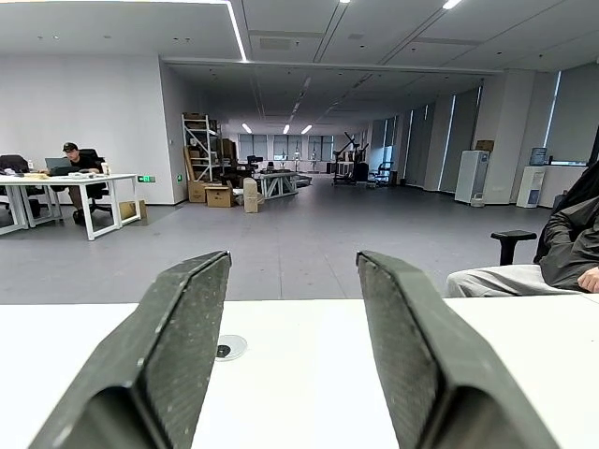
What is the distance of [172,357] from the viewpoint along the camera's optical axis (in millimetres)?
63

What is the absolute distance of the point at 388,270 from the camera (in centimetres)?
7.3

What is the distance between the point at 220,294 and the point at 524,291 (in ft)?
4.607

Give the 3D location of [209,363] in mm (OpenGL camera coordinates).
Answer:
(-25, -35, -84)

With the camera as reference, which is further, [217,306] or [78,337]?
[78,337]

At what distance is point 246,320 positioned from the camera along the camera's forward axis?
46.9 centimetres

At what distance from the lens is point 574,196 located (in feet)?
4.224

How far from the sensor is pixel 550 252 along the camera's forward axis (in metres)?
1.198

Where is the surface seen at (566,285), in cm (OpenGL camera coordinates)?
(102.8, -16.2, -107.4)

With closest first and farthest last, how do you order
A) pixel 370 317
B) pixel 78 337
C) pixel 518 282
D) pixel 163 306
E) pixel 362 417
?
pixel 163 306 → pixel 370 317 → pixel 362 417 → pixel 78 337 → pixel 518 282

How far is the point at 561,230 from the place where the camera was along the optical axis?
1.248 metres

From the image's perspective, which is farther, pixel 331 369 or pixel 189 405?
pixel 331 369

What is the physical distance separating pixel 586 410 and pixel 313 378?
303 millimetres

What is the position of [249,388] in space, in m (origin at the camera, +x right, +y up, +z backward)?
(-0.054, -0.172, -0.336)

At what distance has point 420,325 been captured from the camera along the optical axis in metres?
0.059

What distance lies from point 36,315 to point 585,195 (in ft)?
6.261

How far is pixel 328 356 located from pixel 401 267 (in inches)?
13.71

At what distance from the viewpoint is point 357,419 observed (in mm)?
299

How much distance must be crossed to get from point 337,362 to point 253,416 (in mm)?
129

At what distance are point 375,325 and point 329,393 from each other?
29.3 cm

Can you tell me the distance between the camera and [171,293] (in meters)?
0.067

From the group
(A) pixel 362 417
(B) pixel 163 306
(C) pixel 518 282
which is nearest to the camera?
(B) pixel 163 306

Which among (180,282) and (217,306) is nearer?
(180,282)
